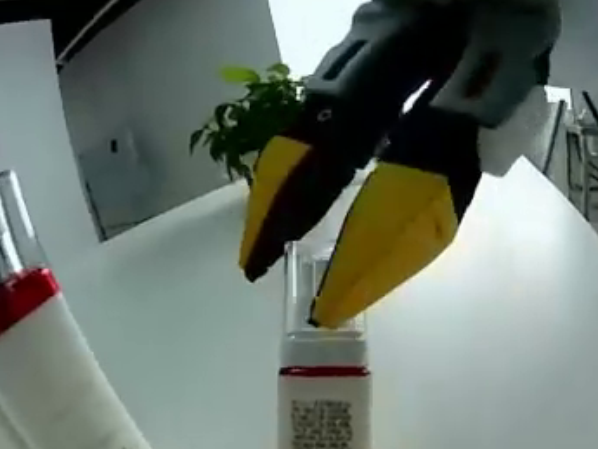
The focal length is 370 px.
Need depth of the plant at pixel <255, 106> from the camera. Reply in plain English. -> Somewhere near 82.0 centimetres.
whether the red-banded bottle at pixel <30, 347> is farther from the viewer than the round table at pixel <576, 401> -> no
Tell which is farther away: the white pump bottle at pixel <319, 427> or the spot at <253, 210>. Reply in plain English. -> I think the spot at <253, 210>.
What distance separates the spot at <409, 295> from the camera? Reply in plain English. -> 28.6 centimetres, roughly.
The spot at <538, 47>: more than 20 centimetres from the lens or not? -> no
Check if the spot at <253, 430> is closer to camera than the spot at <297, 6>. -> yes
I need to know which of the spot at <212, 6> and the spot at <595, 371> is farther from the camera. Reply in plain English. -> The spot at <212, 6> lies farther out.
